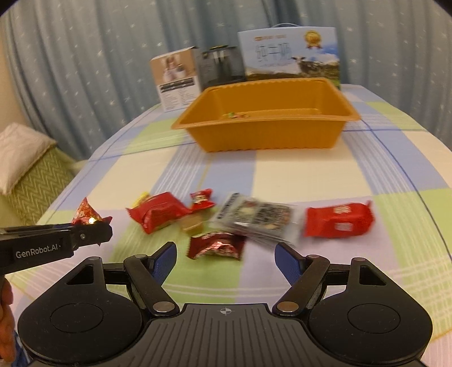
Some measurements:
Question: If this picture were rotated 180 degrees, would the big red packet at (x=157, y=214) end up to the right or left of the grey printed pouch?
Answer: right

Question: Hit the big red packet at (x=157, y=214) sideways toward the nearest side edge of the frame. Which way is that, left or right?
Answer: left

